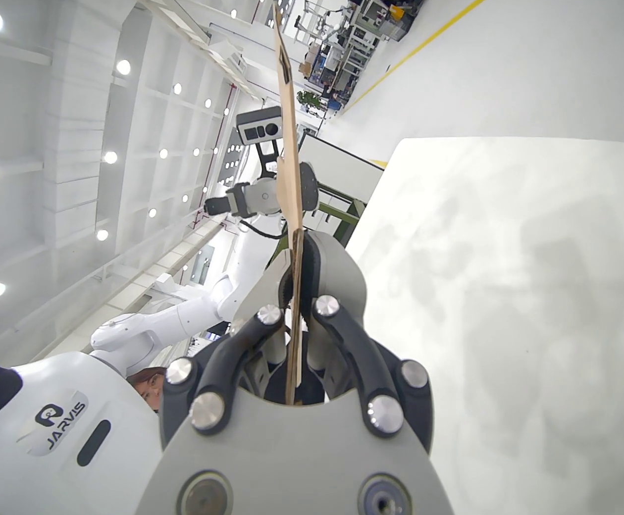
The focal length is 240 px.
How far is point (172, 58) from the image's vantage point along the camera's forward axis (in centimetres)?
428.3

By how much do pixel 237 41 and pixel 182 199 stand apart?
4.12 meters

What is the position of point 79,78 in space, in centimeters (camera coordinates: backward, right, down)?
(-304.5, -355.3, -271.8)

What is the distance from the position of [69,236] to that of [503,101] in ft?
19.84

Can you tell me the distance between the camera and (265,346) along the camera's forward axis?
7.9 centimetres

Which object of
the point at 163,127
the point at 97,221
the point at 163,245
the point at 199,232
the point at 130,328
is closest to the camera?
the point at 130,328

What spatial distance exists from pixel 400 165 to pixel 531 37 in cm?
133.4

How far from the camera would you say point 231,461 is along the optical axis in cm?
5.0

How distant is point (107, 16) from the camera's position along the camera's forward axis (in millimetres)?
2890

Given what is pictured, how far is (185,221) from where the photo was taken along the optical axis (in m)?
6.69

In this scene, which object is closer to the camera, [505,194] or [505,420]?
[505,420]

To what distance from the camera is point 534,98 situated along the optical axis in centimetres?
92.2

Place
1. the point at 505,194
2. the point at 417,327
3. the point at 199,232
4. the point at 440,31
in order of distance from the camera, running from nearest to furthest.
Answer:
the point at 505,194 < the point at 417,327 < the point at 440,31 < the point at 199,232

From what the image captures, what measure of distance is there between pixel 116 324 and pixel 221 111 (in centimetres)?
753.2

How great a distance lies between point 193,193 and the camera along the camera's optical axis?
674.3 centimetres

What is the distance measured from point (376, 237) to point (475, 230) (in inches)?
10.64

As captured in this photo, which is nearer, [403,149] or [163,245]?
[403,149]

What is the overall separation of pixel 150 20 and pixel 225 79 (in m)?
2.61

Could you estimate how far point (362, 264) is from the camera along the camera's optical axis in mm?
587

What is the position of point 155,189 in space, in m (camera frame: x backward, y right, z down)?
(-5.278, -3.680, -1.605)

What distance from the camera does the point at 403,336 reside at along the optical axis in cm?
36.9

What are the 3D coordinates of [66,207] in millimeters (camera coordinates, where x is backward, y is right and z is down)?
(-3688, -4246, -854)

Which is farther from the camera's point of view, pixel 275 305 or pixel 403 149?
pixel 403 149
